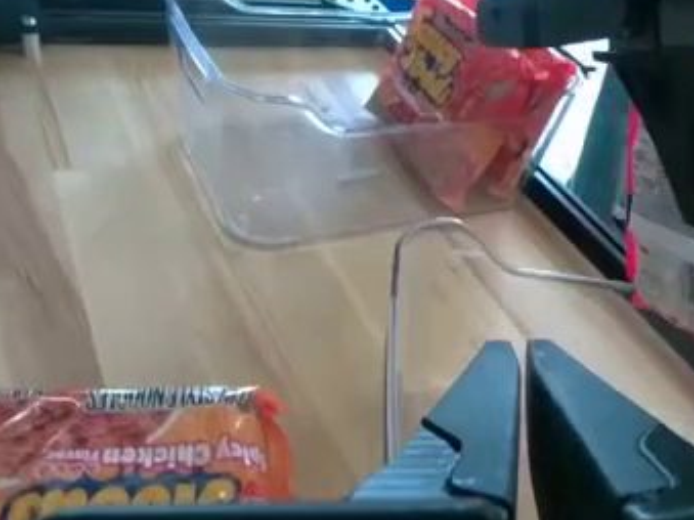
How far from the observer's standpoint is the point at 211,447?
0.881ft

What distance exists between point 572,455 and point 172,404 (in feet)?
0.76

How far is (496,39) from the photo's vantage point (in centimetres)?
21.6

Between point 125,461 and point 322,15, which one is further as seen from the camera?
point 322,15

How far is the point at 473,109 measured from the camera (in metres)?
0.45

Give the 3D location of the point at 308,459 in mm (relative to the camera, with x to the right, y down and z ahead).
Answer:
(-16, 92, 313)

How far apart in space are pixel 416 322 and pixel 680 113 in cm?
20.3

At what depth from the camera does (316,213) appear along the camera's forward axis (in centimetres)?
43.9

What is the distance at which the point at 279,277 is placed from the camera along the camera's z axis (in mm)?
403

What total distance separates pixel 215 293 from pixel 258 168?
2.96 inches

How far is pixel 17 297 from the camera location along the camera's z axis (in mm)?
364

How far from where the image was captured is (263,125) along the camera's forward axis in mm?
369

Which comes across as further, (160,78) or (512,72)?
(160,78)

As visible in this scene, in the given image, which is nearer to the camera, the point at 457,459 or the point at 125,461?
the point at 457,459

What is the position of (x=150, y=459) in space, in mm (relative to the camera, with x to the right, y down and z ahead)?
(-71, 74, 263)

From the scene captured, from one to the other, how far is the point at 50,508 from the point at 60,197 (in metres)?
0.23

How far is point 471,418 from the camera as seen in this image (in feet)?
0.24
